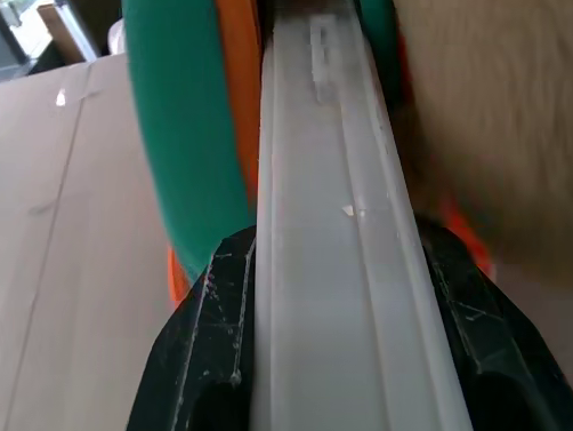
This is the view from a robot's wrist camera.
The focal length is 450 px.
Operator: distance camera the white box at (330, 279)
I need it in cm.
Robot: 6.4 cm
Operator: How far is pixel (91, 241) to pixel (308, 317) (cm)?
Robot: 32.7 cm
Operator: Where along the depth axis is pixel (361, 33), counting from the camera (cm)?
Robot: 10.3 cm
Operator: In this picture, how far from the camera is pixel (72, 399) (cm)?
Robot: 26.4 cm
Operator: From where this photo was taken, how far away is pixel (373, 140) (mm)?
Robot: 80 mm
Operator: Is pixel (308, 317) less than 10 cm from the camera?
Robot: yes
